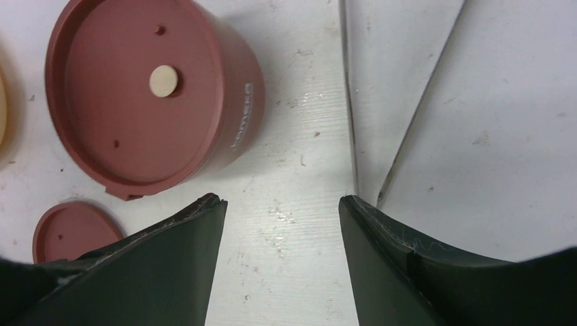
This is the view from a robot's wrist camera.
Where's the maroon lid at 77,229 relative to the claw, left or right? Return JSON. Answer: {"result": "left"}
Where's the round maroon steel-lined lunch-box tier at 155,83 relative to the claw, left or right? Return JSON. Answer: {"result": "left"}
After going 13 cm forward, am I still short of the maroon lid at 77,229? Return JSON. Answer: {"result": false}
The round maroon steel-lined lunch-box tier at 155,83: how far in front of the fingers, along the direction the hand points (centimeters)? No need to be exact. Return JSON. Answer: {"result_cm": 8}
